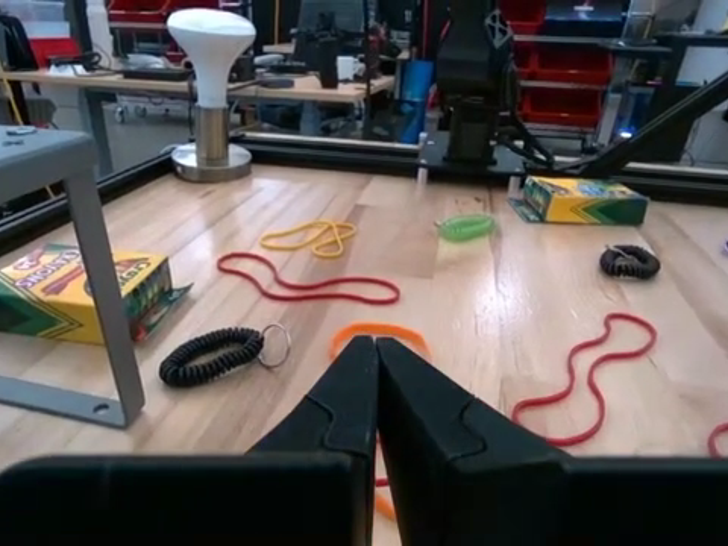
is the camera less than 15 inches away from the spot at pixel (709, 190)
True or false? False.
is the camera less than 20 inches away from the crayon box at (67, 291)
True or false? True.
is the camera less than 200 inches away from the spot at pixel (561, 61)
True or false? True.
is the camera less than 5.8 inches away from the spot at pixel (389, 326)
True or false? False.
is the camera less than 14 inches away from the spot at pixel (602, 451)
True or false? True.
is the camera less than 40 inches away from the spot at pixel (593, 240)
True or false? True.
